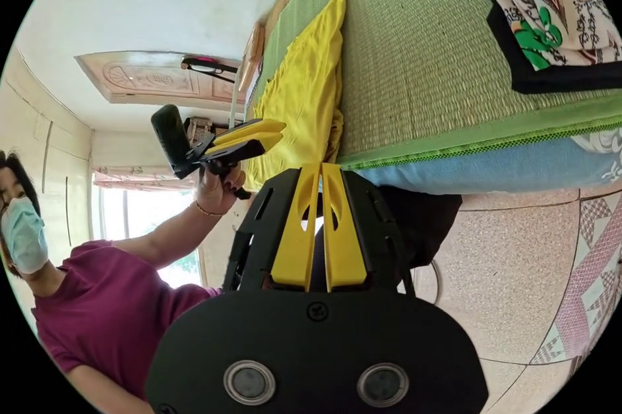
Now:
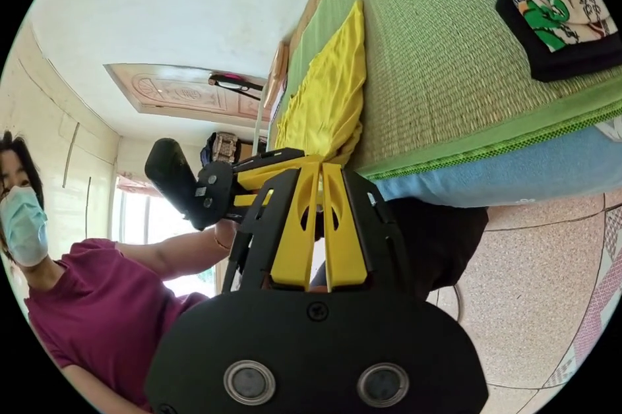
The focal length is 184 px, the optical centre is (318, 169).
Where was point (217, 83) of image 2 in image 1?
[190, 67]
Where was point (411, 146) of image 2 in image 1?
[391, 139]
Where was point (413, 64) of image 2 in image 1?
[395, 58]
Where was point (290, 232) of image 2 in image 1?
moved
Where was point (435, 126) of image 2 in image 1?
[414, 122]
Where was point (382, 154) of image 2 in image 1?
[362, 145]
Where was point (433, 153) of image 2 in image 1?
[412, 148]
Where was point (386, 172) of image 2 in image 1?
[367, 162]
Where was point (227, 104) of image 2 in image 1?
[200, 88]
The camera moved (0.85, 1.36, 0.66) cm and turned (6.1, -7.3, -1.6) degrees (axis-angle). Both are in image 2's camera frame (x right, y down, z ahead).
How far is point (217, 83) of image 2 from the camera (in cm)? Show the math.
Same point in image 1: (190, 67)
Lens distortion: too large to triangulate
Estimated depth ~ 137.7 cm
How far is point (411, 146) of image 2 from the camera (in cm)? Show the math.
Same point in image 1: (391, 139)
Lens distortion: too large to triangulate
Estimated depth ~ 17.2 cm
